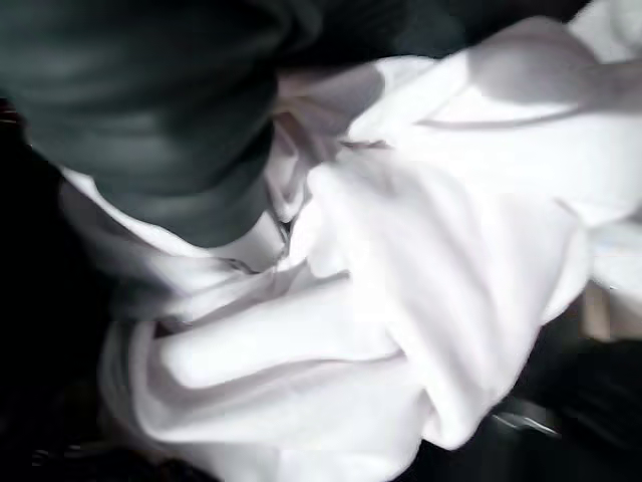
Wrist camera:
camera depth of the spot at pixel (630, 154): 3.5 inches.
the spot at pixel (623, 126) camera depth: 3.4 inches.
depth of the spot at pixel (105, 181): 3.0 inches.
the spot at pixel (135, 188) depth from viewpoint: 3.0 inches.
